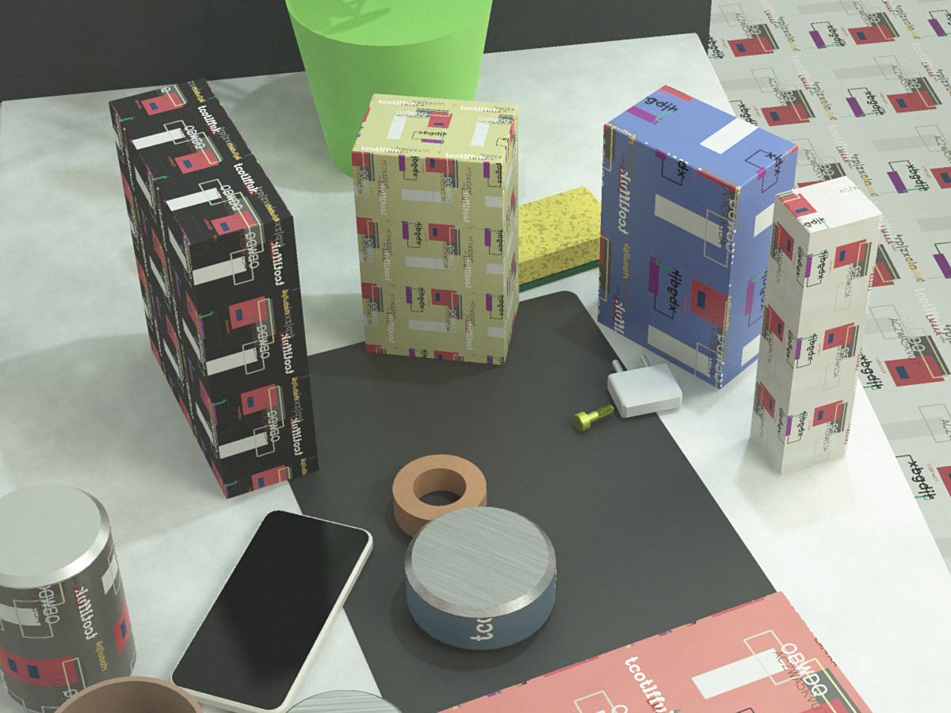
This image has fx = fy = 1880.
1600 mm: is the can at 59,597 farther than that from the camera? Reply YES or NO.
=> NO
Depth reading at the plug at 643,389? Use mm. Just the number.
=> 1190
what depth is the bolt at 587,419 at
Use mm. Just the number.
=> 1176
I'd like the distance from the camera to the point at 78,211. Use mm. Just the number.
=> 1370
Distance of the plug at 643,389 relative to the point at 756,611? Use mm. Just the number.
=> 190
